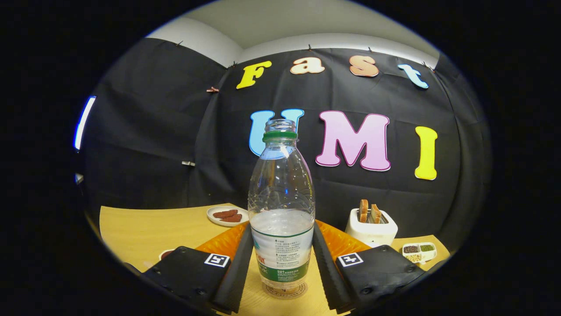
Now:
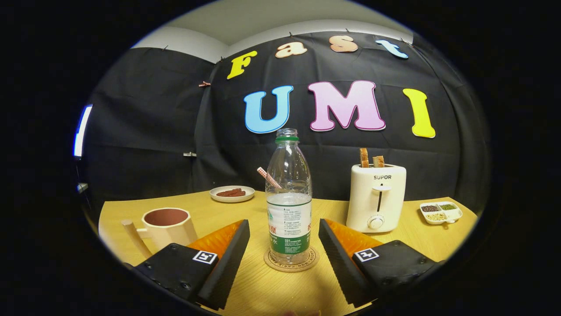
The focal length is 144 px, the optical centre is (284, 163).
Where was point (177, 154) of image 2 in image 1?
[176, 162]
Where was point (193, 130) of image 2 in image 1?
[194, 137]
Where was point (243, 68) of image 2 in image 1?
[255, 79]
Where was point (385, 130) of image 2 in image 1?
[388, 171]
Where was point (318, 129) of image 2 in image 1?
[323, 163]
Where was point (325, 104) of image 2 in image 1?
[334, 137]
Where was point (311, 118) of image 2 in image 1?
[317, 151]
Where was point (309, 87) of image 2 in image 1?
[321, 115]
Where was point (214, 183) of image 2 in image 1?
[210, 195]
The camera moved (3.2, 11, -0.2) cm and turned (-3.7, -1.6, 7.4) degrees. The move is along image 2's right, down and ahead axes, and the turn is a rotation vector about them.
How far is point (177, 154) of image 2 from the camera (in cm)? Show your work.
Match in image 1: (176, 162)
Lens distortion: too large to triangulate
Estimated depth ≈ 86.5 cm
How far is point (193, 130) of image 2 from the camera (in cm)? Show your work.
Match in image 1: (194, 137)
Lens distortion: too large to triangulate
Estimated depth ≈ 98.6 cm
